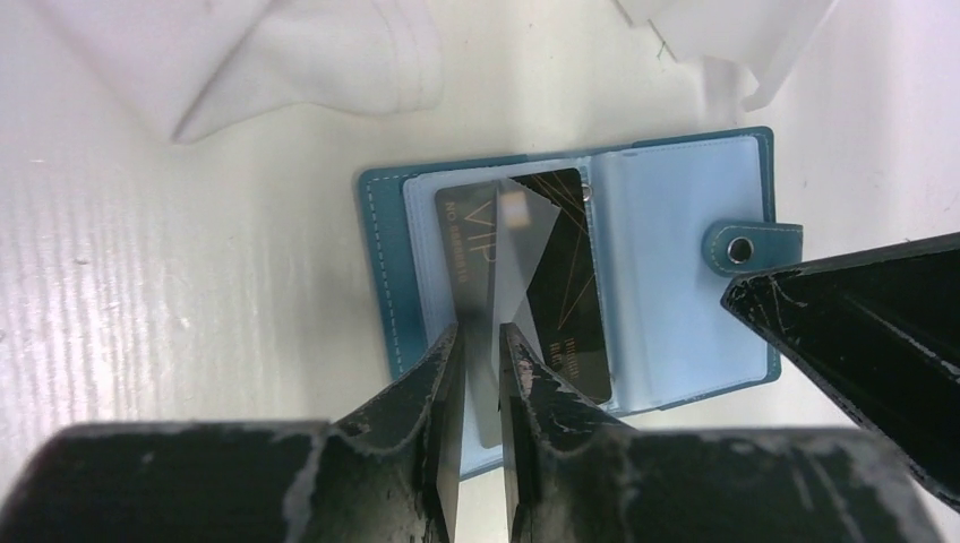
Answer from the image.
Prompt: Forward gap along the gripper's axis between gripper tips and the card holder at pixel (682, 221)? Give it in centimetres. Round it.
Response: 5

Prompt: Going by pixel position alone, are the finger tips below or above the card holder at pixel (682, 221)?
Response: below

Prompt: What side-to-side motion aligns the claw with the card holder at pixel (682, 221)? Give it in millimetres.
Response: 75 to the right

